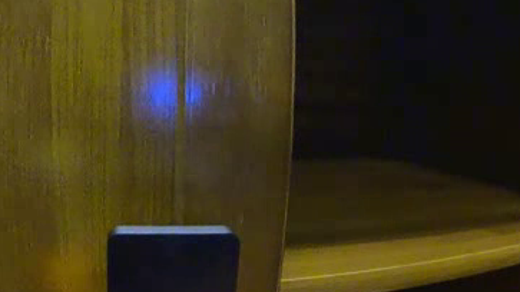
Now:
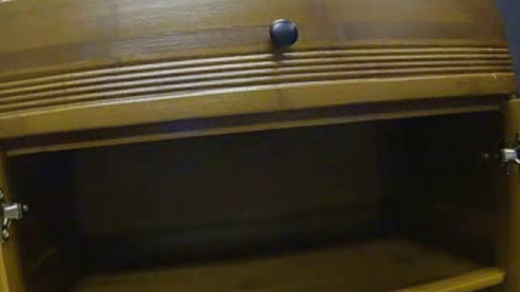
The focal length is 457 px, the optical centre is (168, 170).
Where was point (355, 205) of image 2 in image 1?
[338, 107]
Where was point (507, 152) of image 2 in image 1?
out of view
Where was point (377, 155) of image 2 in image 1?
[374, 42]
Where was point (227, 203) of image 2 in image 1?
hidden
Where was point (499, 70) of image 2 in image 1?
out of view
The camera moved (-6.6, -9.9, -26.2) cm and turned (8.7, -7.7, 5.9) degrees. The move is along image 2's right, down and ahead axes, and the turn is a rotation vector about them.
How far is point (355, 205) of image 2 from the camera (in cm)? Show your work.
Match in image 1: (338, 107)
Lens distortion: too large to triangulate
Estimated depth: about 73.8 cm
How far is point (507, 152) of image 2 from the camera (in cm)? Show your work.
Match in image 1: out of view, so can't triangulate
Estimated depth: about 38.6 cm
